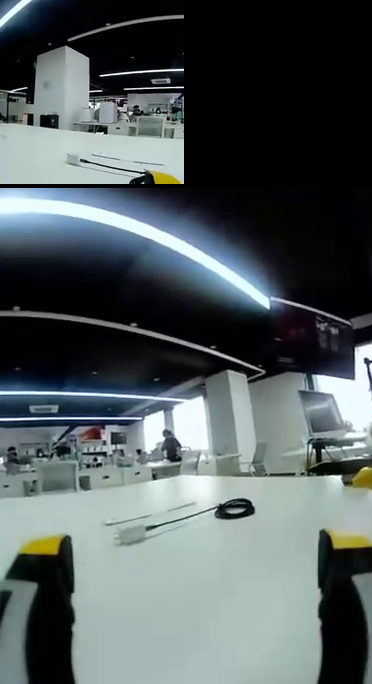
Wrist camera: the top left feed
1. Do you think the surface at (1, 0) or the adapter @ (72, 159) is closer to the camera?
the adapter @ (72, 159)
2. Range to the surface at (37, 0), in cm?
about 207.2 centimeters
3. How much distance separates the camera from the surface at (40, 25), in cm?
about 276.8 centimeters
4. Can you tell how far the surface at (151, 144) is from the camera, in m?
about 0.764 meters
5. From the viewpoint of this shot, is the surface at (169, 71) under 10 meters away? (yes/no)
yes
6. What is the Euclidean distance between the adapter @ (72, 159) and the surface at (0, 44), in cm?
about 380.1 centimeters
